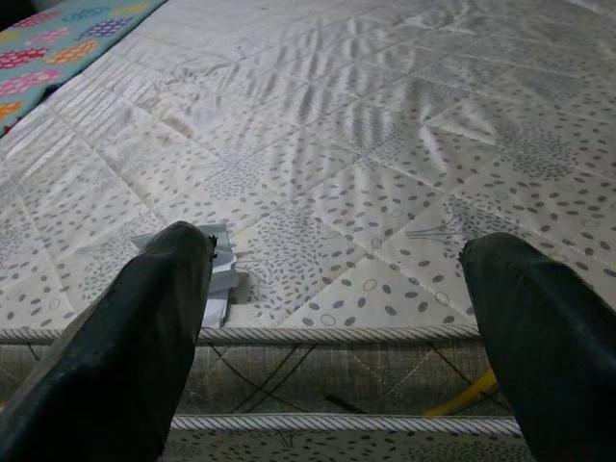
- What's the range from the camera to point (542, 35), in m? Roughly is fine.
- 0.59m.
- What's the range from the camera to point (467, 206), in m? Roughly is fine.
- 0.33m.
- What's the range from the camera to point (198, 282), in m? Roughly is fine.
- 0.09m.
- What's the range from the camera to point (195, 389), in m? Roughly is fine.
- 0.28m.
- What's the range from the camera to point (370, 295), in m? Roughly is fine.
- 0.28m.
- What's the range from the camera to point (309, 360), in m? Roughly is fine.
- 0.26m.
